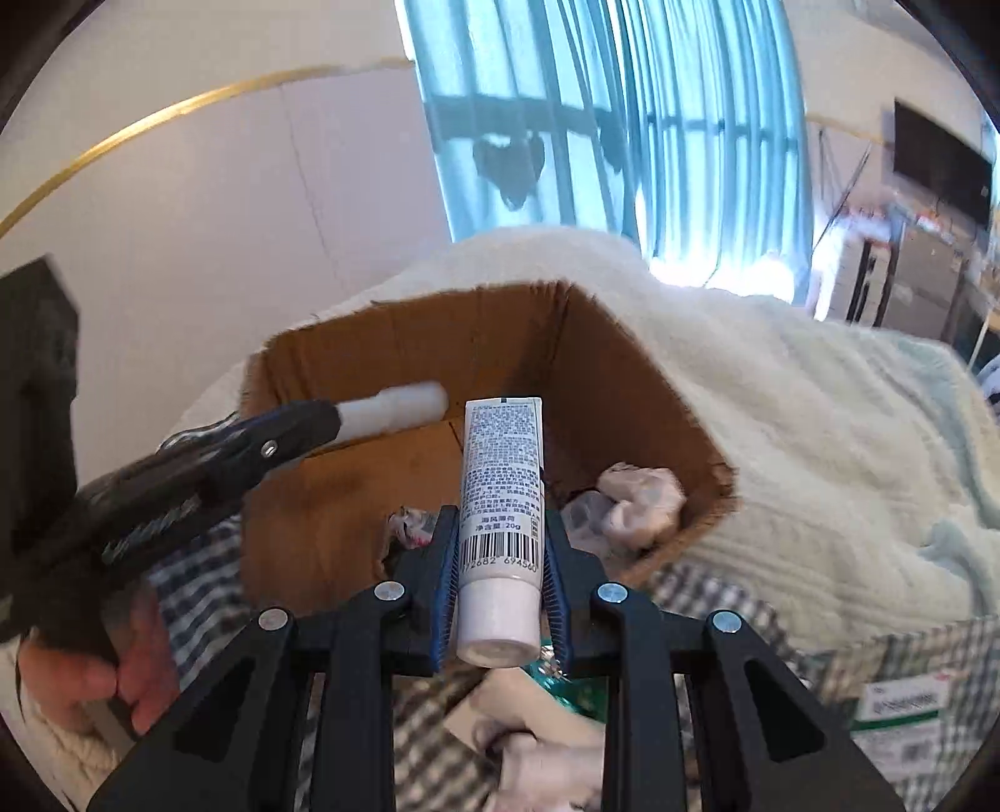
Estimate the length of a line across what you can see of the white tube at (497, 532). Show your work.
Physical span ~ 2.3 cm
Edge pixels: (459, 531), (544, 534)
Span in pixels = sqrt((544 - 459)**2 + (534 - 531)**2) = 85 px
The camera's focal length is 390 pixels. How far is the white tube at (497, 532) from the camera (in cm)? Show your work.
Depth = focal length * physical span / span in pixels = 390 * 2.3 / 85 = 10.6 cm
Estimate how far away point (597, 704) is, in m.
0.207
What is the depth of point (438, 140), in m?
0.779
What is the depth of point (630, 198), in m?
1.592
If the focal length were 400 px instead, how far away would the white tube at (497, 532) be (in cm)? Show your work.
Depth = focal length * physical span / span in pixels = 400 * 2.3 / 85 = 10.8 cm
